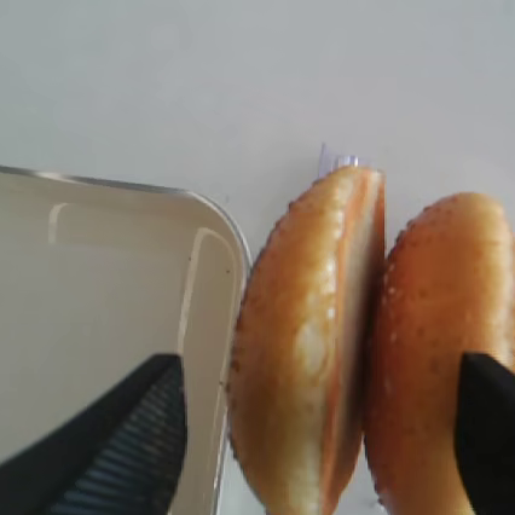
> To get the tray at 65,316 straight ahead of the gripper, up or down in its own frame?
Down
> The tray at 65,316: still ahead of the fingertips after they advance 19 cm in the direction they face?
No
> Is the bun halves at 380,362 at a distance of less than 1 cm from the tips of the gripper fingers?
No
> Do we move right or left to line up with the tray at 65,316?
Left
